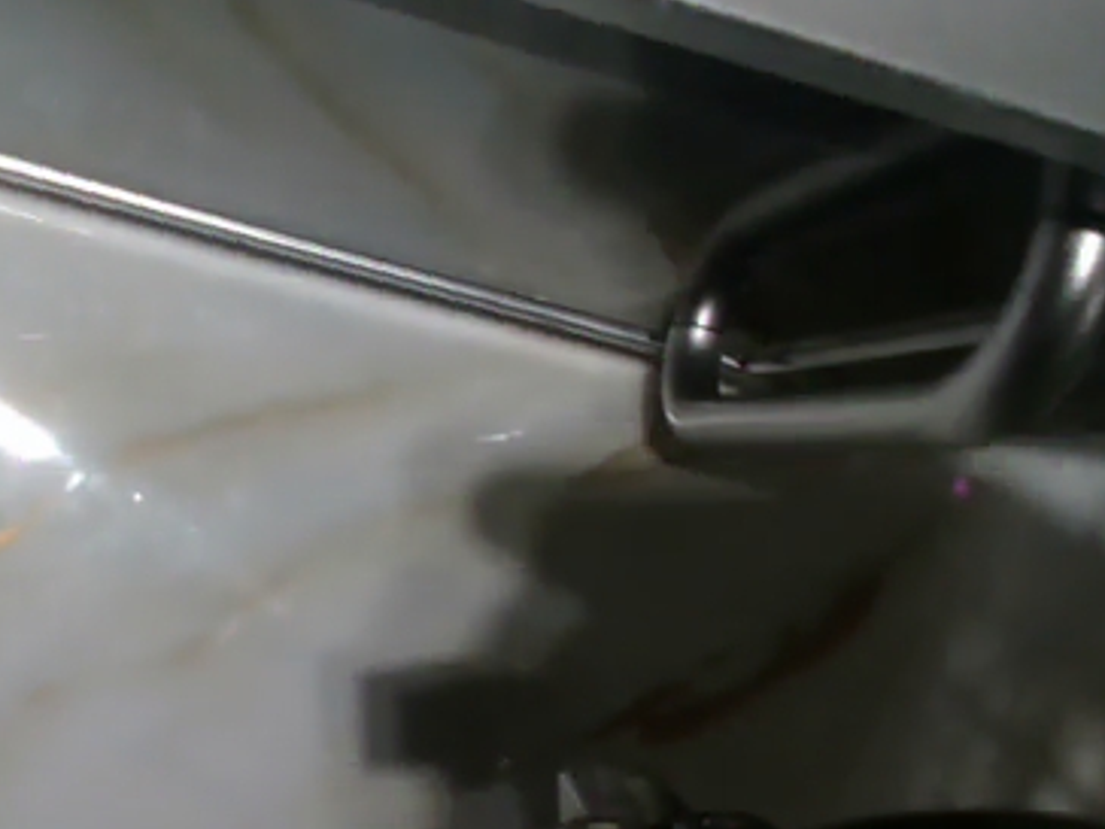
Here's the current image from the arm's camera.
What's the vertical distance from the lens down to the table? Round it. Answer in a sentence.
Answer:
The camera is at 41 cm.
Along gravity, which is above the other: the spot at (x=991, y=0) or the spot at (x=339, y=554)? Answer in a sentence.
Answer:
The spot at (x=991, y=0) is higher.
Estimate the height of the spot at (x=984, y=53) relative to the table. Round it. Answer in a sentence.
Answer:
Its height is 27 cm.
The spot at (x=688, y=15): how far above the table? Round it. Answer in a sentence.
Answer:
Its height is 27 cm.
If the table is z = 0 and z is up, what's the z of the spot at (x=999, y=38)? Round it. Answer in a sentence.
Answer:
Its height is 27 cm.
